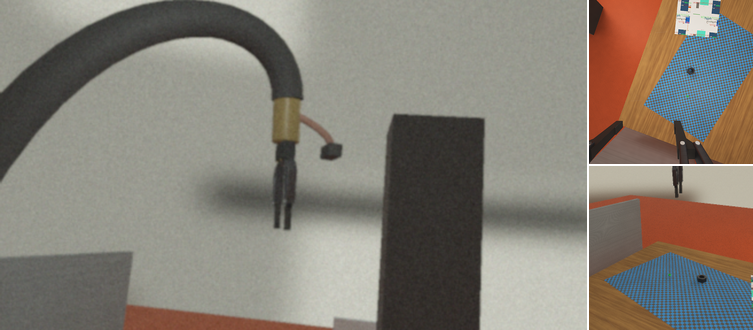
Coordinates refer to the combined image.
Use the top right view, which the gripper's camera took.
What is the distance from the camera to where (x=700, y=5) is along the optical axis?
41.0cm

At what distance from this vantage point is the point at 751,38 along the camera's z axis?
1.354 feet

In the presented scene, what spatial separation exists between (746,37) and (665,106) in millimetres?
533

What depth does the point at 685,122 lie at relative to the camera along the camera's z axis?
1.396 feet

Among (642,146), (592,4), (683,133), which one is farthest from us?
(592,4)

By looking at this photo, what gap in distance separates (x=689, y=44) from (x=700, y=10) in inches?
7.00

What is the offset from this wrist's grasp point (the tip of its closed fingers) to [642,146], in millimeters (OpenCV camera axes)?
(-134, 323, 367)

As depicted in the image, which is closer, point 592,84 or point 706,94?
point 706,94

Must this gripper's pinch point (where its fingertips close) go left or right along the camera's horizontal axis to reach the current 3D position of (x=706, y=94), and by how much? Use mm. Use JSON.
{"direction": "right", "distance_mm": 216}

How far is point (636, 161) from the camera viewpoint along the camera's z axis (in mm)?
408

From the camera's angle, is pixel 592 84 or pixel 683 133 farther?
pixel 592 84

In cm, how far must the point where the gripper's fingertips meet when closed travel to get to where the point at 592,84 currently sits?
140.7

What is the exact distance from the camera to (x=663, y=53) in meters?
0.418

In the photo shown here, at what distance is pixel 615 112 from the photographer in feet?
3.650

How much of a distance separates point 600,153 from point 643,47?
1058 mm

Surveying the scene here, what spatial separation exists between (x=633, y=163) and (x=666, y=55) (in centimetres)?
54.4

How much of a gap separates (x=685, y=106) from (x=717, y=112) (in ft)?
0.544

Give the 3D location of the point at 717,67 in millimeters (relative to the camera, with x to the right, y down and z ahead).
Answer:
(232, -71, 417)

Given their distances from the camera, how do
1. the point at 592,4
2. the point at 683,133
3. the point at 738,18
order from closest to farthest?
the point at 683,133 → the point at 738,18 → the point at 592,4

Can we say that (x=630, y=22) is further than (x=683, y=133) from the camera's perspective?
Yes

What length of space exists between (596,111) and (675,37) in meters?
1.384

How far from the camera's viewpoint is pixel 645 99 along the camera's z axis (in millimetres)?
425

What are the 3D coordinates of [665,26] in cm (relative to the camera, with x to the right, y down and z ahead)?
(-3.0, -27.6, 41.5)

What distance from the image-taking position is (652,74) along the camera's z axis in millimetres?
421

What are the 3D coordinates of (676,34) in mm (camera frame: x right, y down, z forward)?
(30, -239, 415)

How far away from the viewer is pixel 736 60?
1.364 feet

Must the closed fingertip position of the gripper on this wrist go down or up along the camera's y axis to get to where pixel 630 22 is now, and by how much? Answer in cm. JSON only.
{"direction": "up", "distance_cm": 84.2}
